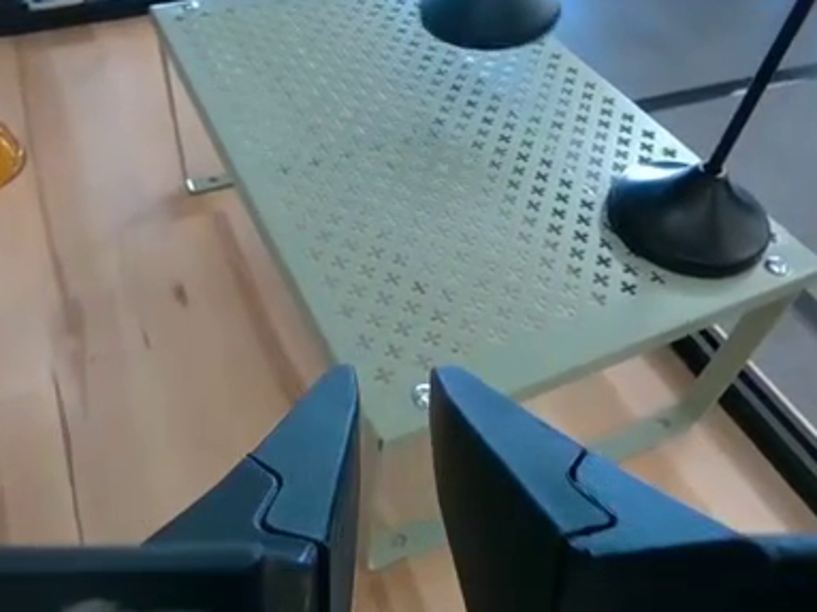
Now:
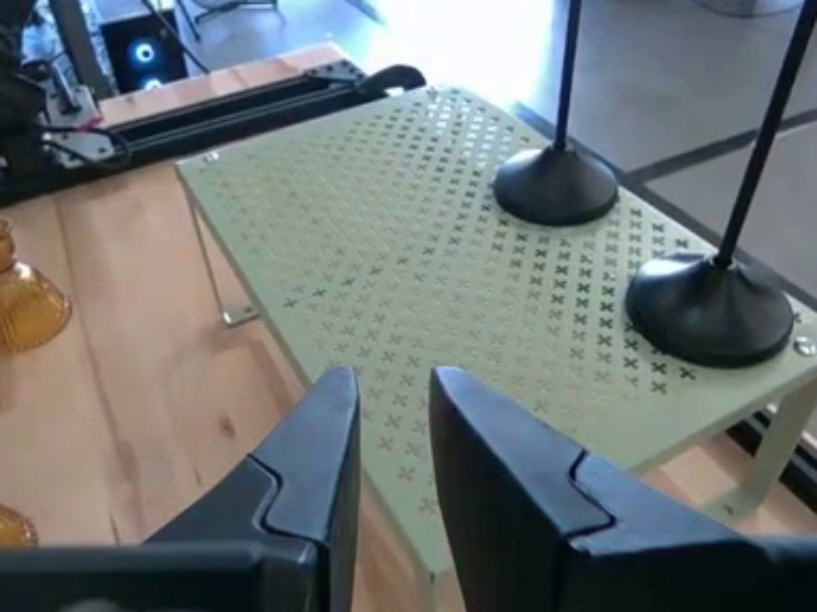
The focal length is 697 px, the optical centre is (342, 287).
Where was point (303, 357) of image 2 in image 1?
[270, 218]
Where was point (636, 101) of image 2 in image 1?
[628, 35]
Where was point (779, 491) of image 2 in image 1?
[716, 411]
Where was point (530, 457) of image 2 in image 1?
on the gripper
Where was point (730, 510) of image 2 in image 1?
[666, 424]
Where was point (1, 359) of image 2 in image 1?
out of view
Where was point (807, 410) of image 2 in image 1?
[761, 333]
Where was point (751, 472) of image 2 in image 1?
[693, 390]
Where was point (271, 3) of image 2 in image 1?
out of view
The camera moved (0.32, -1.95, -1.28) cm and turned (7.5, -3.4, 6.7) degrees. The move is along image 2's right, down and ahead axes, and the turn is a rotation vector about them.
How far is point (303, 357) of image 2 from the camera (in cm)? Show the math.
Same point in image 1: (270, 218)
Lens distortion: small
With the camera's turn undone = (270, 218) rotated by (-7.5, 3.4, -6.7) degrees = (310, 316)
Disparity in y = 316 − 357 = -41 px
Pixels from centre = 316 − 287 = 29 px
Depth = (focal length × move down − pixels from centre × move ahead) / disparity = (697 × (-1.95) − 29 × (-1.28)) / (-41) = (-1359.15 − (-37.12)) / (-41) = -1322.03 / (-41) = 32.2 cm
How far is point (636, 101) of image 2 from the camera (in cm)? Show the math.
Same point in image 1: (628, 35)
Lens distortion: small
With the camera's turn undone = (628, 35) rotated by (-7.5, 3.4, -6.7) degrees = (639, 96)
Disparity in y = 96 − 101 = -5 px, too small to triangulate
Depth by eye ≈ 253.5 cm
